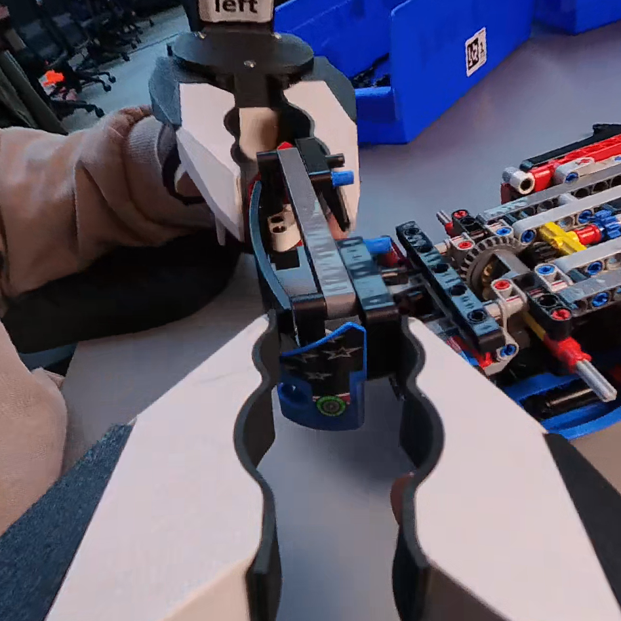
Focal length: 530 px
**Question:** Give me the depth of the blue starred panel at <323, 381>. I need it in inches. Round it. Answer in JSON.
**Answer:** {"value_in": 5}

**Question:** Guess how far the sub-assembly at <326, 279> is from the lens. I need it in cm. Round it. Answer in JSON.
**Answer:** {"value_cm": 14}

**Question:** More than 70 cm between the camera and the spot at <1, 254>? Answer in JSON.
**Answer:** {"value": false}

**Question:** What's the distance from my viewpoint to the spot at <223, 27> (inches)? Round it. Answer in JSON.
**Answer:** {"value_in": 12}

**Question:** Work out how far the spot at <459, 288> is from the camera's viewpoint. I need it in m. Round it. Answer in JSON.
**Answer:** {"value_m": 0.18}

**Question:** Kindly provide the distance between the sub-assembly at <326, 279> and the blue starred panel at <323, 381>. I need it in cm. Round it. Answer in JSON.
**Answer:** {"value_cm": 3}

